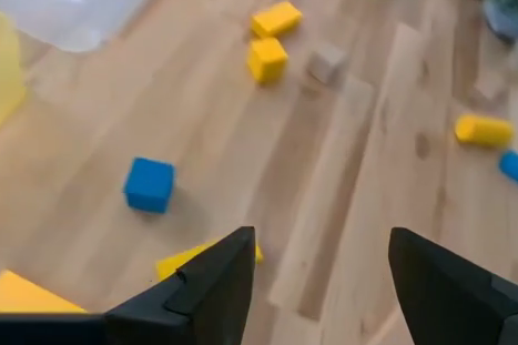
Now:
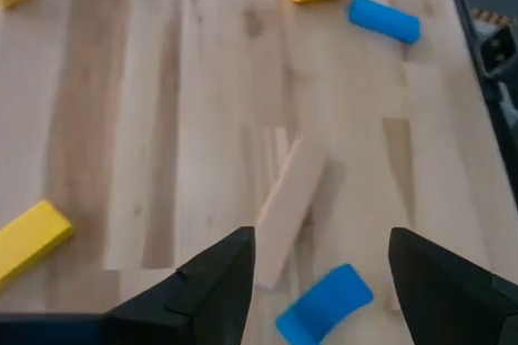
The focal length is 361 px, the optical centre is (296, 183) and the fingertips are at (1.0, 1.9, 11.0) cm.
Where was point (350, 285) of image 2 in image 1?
out of view
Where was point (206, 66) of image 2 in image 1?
[381, 168]
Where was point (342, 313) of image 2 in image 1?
out of view
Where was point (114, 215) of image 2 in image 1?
[286, 260]
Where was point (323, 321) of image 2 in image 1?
out of view
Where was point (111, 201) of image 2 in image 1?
[287, 248]
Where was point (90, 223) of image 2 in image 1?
[269, 259]
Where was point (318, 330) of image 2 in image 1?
out of view
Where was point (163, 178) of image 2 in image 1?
[329, 244]
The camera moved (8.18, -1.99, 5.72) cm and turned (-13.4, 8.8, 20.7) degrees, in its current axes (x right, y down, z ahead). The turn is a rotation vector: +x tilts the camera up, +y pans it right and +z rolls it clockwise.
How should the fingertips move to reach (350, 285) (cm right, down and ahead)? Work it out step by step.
Match in image 1: out of view, so can't triangulate
Depth ≈ 25.1 cm
Right of the camera = (x - centre x) × depth / focal length = (350 - 296) × 25.1 / 361 = 3.8 cm
Down from the camera = (y - centre y) × depth / focal length = (285 - 183) × 25.1 / 361 = 7.1 cm
From the fingertips = (right, down, depth) - fingertips = (3.8, 7.1, 25.1) - (1.0, 1.9, 11.0) = (2.8, 5.2, 14.1) cm
Between the fingers? no
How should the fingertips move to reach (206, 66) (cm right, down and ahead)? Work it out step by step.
Match in image 1: (381, 168)
Lens distortion: small
With the camera's turn undone = (381, 168) rotated by (13.4, -8.8, -20.7) degrees = (301, 64)
Shift in x = 301 - 206 = 95 px
Pixels from centre = 301 - 296 = 5 px
Depth = (focal length × move right - pixels from centre × move ahead) / shift = (361 × 8.18 - 5 × 5.72) / 95 = (2952.98 - 28.6) / 95 = 2924.38 / 95 = 30.8 cm
Right of the camera = (x - centre x) × depth / focal length = (206 - 296) × 30.8 / 361 = -7.7 cm
Down from the camera = (y - centre y) × depth / focal length = (66 - 183) × 30.8 / 361 = -10.0 cm
From the fingertips = (right, down, depth) - fingertips = (-7.7, -10.0, 30.8) - (1.0, 1.9, 11.0) = (-8.7, -11.9, 19.8) cm
Between the fingers? no
